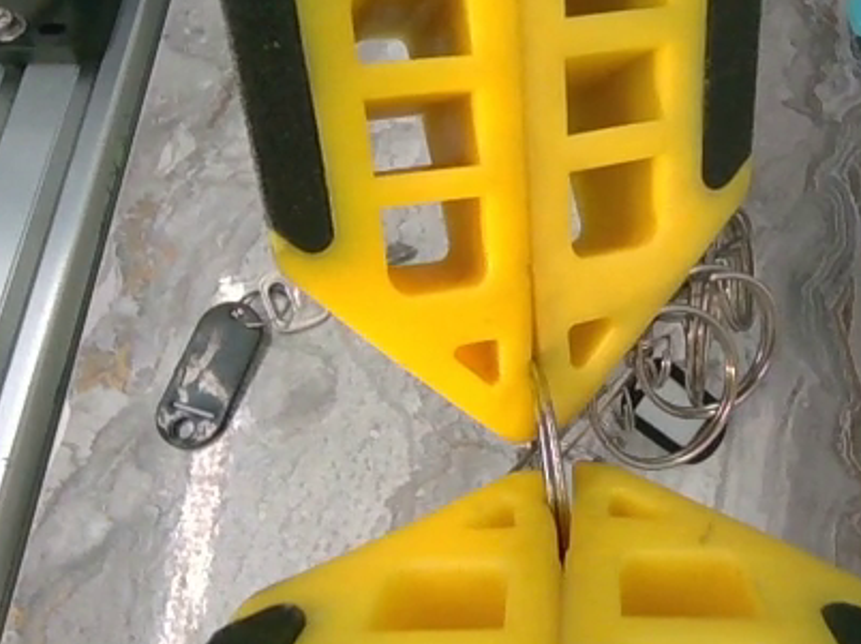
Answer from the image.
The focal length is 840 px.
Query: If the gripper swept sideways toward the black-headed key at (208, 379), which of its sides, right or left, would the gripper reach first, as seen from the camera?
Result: right
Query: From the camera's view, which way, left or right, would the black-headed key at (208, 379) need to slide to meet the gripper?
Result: right
